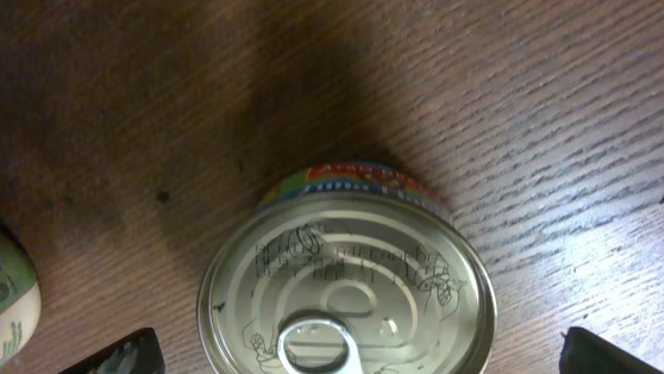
[INFO] end effector centering move for the tuna can at (348, 309): left: 4 millimetres, then up: 5 millimetres
[INFO] forward fingertip travel left to the tuna can at (348, 309): 8 millimetres
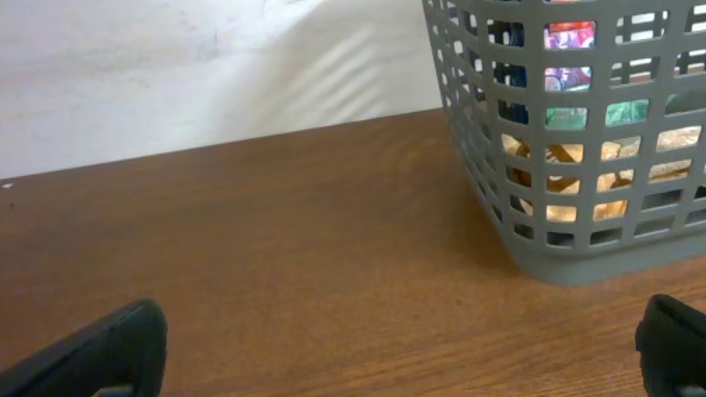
[INFO] forward fingertip travel left to the basket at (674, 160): 166 millimetres
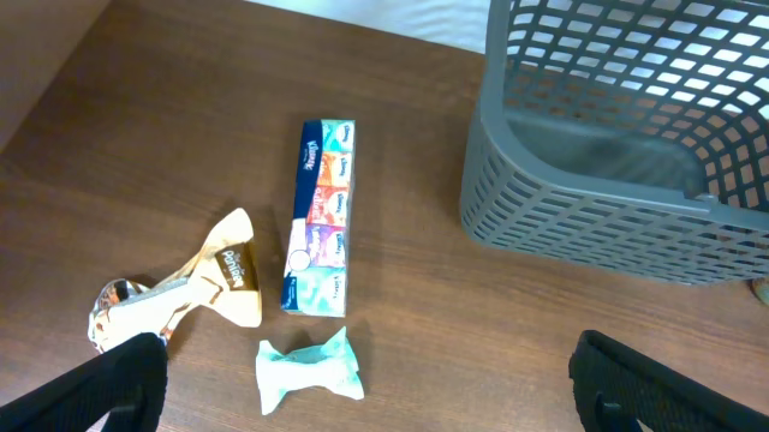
[INFO] forward fingertip travel left to the teal packet at (321, 365): 245 millimetres
